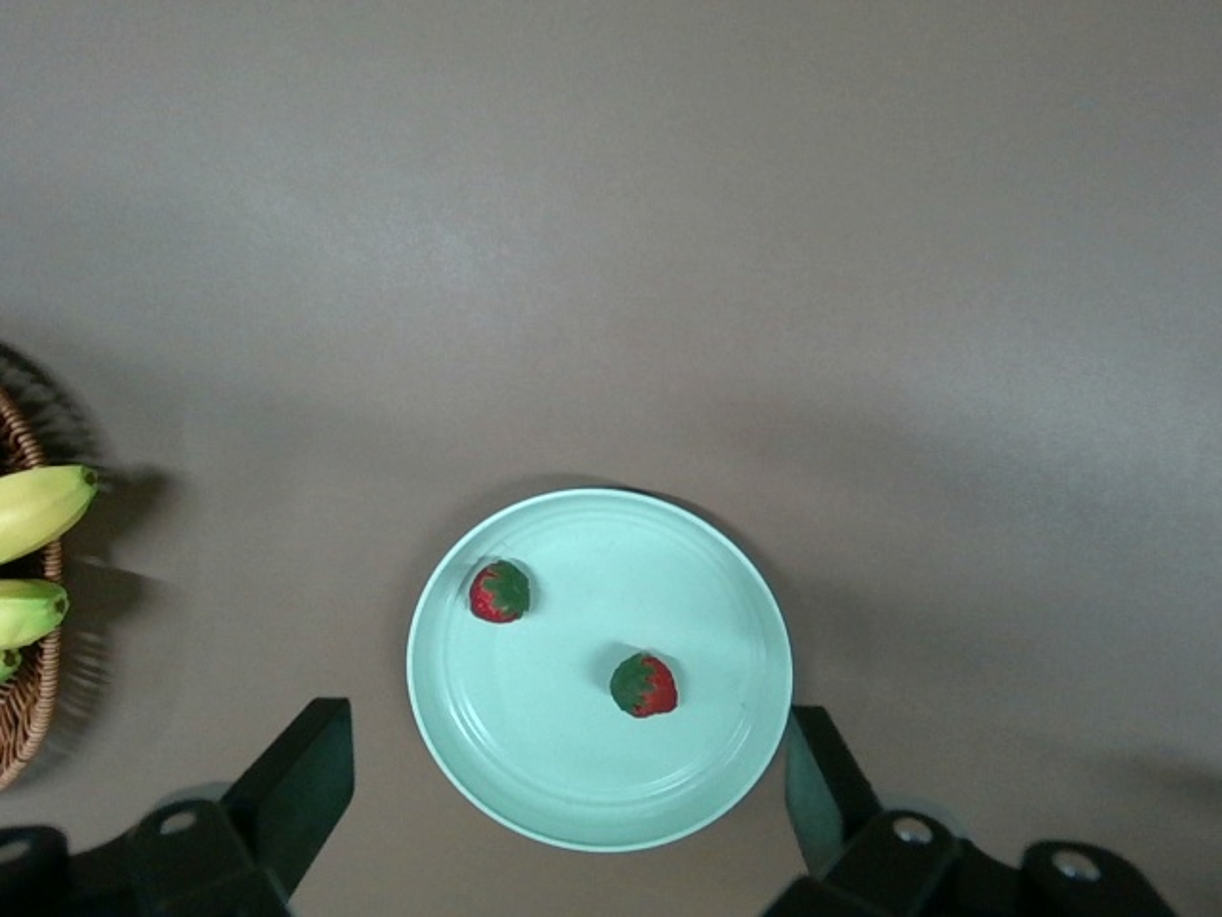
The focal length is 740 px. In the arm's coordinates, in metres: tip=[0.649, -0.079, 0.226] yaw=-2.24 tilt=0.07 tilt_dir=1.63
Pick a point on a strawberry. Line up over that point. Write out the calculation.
Strawberry: pixel (642, 682)
Going straight down, the gripper lands at: (618, 532)
Error right in the image ≈ 0.012 m
Error up in the image ≈ -0.073 m
Image right, in the arm's axes = (cos(yaw), sin(yaw)) = (cos(-2.24), sin(-2.24)) = (-0.620, -0.784)
Image up, in the arm's axes = (-sin(yaw), cos(yaw)) = (0.784, -0.620)
Move = error right · image right + error up · image up = 0.012 · (-0.620, -0.784) + (-0.073) · (0.784, -0.620) = (-0.065, 0.036) m
Target = tip + move = (0.649, -0.079) + (-0.065, 0.036) = (0.584, -0.043) m
Length of the move = √((-0.065)² + 0.036²) = 0.074 m
Already lined up (within 0.02 m)? 0.074 ≥ 0.02, so no
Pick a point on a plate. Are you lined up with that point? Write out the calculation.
Plate: pixel (524, 726)
Going straight down, the gripper lands at: (618, 532)
Error right in the image ≈ -0.054 m
Error up in the image ≈ -0.111 m
Image right, in the arm's axes = (cos(yaw), sin(yaw)) = (cos(-2.24), sin(-2.24)) = (-0.620, -0.784)
Image up, in the arm's axes = (-sin(yaw), cos(yaw)) = (0.784, -0.620)
Move = error right · image right + error up · image up = -0.054 · (-0.620, -0.784) + (-0.111) · (0.784, -0.620) = (-0.054, 0.111) m
Target = tip + move = (0.649, -0.079) + (-0.054, 0.111) = (0.595, 0.032) m
Length of the move = √((-0.054)² + 0.111²) = 0.123 m
Lined up (within 0.02 m)? 0.123 ≥ 0.02, so no
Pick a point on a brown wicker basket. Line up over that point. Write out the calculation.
Brown wicker basket: pixel (35, 679)
Going straight down, the gripper lands at: (618, 532)
Error right in the image ≈ -0.314 m
Error up in the image ≈ -0.077 m
Image right, in the arm's axes = (cos(yaw), sin(yaw)) = (cos(-2.24), sin(-2.24)) = (-0.620, -0.784)
Image up, in the arm's axes = (-sin(yaw), cos(yaw)) = (0.784, -0.620)
Move = error right · image right + error up · image up = -0.314 · (-0.620, -0.784) + (-0.077) · (0.784, -0.620) = (0.134, 0.294) m
Target = tip + move = (0.649, -0.079) + (0.134, 0.294) = (0.783, 0.215) m
Length of the move = √(0.134² + 0.294²) = 0.323 m
Already lined up (within 0.02 m)? 0.323 ≥ 0.02, so no
